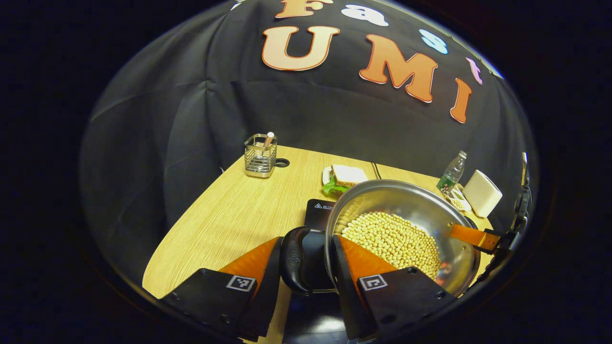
> depth of pixel (382, 162)
(in cm)
67.7
> Pixel (327, 197) from pixel (277, 198), distance, in cm?
12.9
> Can you see whether pixel (277, 198) or pixel (379, 210) is farther from the camera?
pixel (277, 198)
